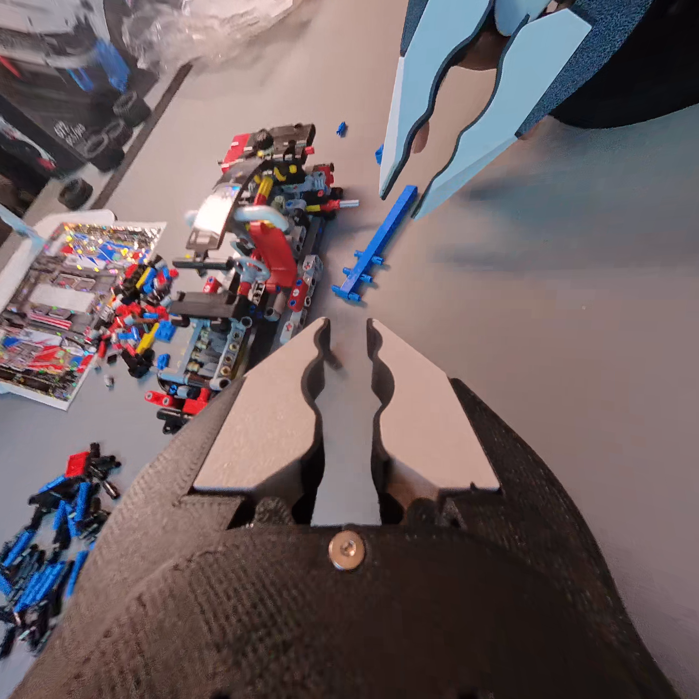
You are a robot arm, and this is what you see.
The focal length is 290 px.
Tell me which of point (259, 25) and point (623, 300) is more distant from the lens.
point (259, 25)

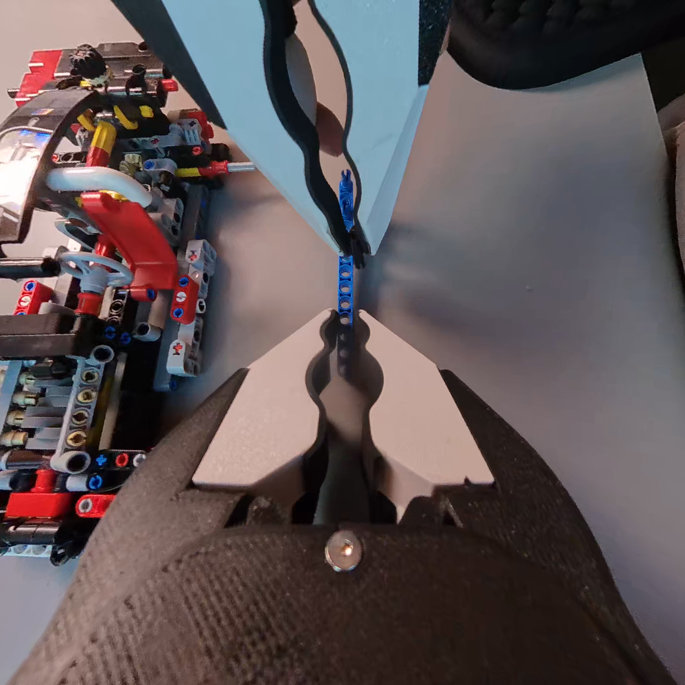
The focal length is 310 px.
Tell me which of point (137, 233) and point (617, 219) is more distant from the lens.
point (617, 219)

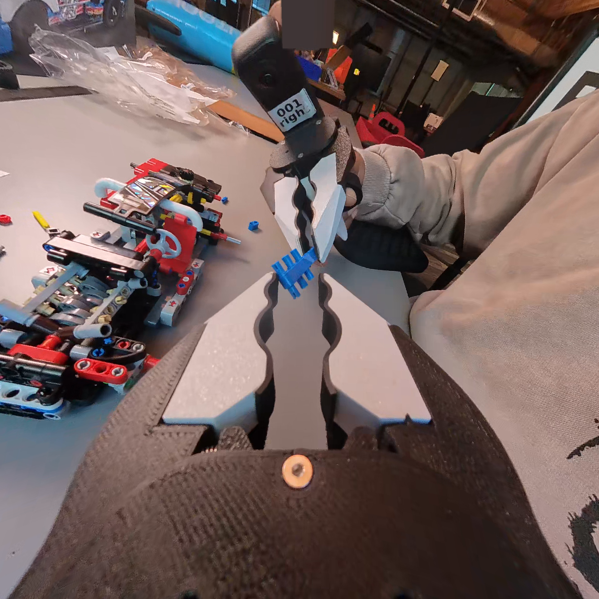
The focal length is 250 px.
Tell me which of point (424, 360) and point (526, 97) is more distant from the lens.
point (526, 97)

